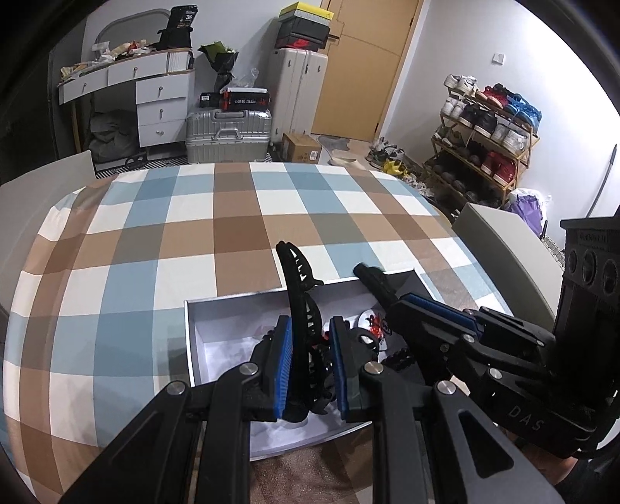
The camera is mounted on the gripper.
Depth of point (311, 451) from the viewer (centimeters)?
Point (311, 451) sits about 13.5 centimeters away.
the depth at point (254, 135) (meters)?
The camera is 1.148 meters from point (254, 135).
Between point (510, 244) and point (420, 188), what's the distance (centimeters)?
115.4 centimeters
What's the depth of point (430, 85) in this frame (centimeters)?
It's about 142.2 centimeters away.
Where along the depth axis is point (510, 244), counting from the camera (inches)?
Point (510, 244) sits about 13.2 inches away.
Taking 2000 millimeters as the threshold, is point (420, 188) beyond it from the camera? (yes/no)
No.
